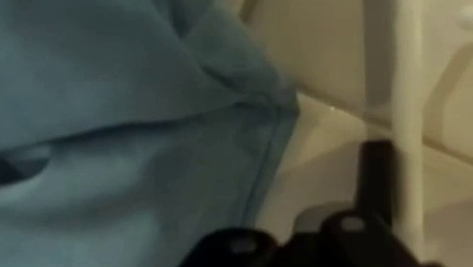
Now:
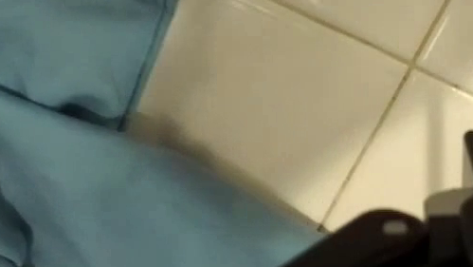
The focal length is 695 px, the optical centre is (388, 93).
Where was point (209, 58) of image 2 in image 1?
hidden
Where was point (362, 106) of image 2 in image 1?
out of view
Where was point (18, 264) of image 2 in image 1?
out of view
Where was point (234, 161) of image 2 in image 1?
out of view
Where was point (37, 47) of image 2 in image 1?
[74, 258]
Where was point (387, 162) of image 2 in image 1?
out of view
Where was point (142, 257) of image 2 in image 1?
out of view
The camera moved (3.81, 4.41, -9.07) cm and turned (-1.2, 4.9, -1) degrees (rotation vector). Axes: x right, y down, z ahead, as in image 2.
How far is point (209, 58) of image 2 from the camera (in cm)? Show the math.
Same point in image 1: hidden, so can't triangulate
Depth by eye ≈ 26.7 cm
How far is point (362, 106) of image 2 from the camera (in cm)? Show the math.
Same point in image 1: out of view, so can't triangulate
Depth by eye ≈ 28.4 cm
